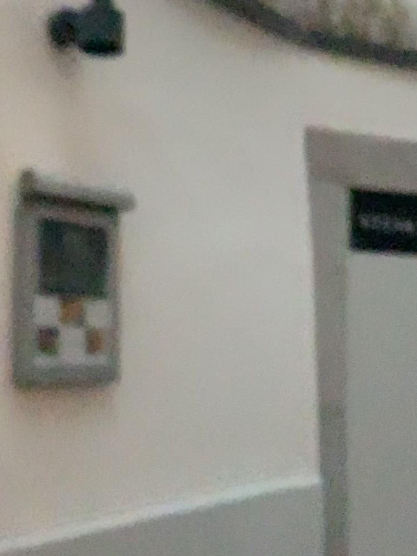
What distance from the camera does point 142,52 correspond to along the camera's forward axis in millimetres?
3010

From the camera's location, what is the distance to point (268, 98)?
366 centimetres

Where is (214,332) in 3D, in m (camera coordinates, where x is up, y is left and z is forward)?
(-0.19, -0.02, 3.20)

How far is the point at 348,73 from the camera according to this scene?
396 centimetres

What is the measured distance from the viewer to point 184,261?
310 centimetres

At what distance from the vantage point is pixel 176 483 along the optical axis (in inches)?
118

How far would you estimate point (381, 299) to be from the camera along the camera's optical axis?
402cm

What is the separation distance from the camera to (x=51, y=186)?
2544 mm

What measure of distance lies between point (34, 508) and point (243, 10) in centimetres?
210

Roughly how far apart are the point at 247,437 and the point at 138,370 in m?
0.66

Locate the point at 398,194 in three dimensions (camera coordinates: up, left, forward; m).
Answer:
(0.38, -0.87, 4.13)

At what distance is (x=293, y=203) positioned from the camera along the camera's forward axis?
376 centimetres

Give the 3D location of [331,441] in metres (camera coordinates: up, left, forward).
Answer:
(-0.68, -0.51, 3.78)

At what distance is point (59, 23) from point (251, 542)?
191 cm

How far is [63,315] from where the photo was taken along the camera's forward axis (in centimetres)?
254
